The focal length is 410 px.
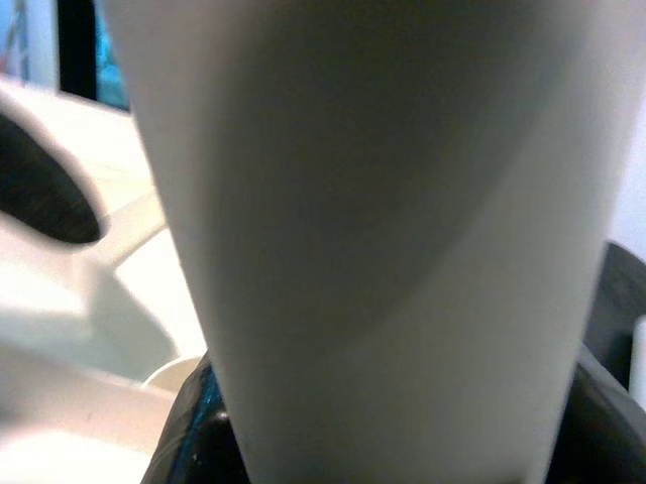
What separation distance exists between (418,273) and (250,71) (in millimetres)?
27

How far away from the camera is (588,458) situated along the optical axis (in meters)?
0.058

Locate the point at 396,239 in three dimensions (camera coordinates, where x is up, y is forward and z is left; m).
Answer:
(0.000, 0.043, -0.008)

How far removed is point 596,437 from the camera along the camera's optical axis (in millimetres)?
58

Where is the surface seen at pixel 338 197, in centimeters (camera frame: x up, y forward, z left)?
(0.4, 4.1, -0.2)

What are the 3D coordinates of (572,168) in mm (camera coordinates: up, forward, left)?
(8, 46, -28)

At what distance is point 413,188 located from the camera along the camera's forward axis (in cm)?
4.1

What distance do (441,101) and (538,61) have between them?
0.035 feet

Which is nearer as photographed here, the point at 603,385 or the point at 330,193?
the point at 330,193

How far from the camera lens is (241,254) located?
4.7 centimetres

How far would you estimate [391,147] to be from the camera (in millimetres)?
40

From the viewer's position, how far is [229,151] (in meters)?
0.042

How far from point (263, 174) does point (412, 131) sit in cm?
1.5

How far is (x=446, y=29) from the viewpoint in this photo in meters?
0.036

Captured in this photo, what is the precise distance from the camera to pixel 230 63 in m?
0.038

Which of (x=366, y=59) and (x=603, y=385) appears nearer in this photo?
(x=366, y=59)

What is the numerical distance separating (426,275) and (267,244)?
0.70 inches

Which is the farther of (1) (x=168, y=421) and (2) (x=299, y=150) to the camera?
(1) (x=168, y=421)

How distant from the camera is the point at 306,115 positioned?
3.9cm

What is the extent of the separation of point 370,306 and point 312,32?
28 mm

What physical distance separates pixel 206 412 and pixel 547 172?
0.056 meters
